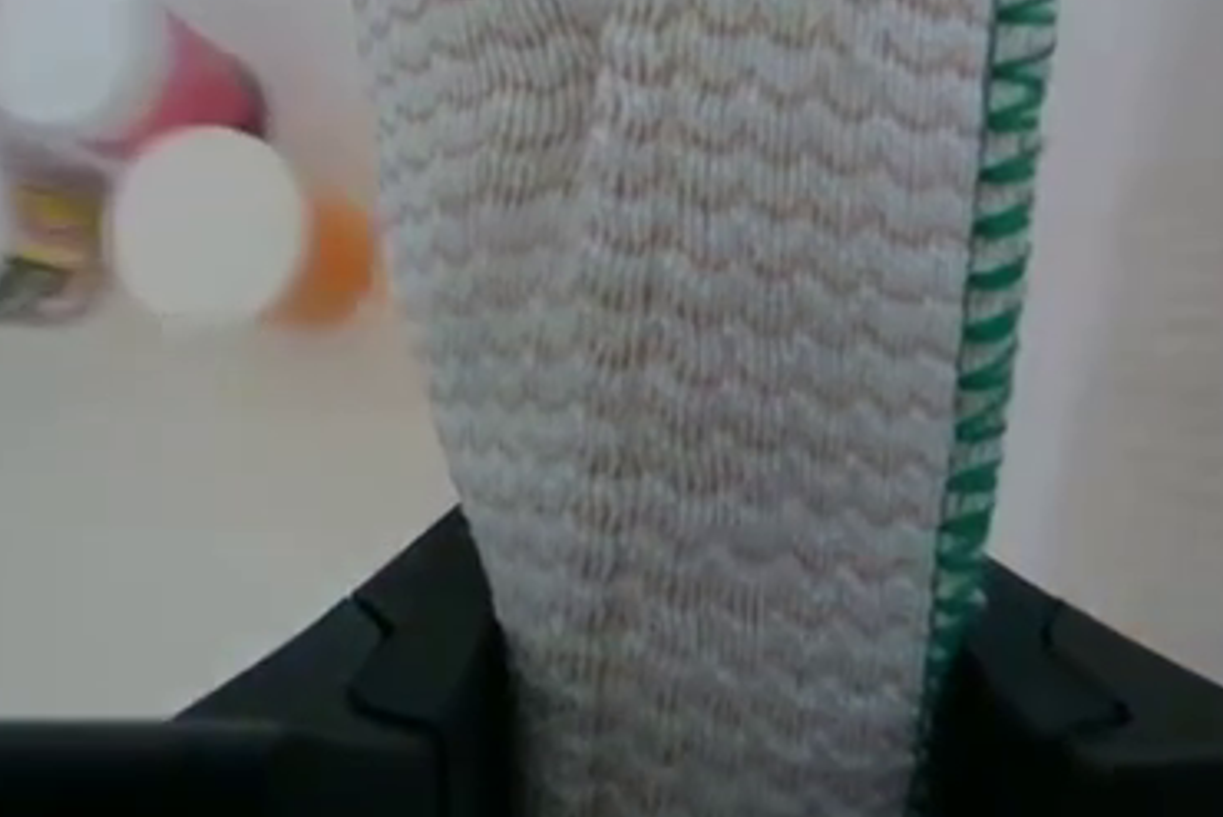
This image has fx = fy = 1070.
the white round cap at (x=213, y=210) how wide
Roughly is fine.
The white round cap at (x=213, y=210) is roughly 2 inches across.
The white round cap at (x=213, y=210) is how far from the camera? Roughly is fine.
From the viewpoint of this photo, the white round cap at (x=213, y=210) is 10 inches away.
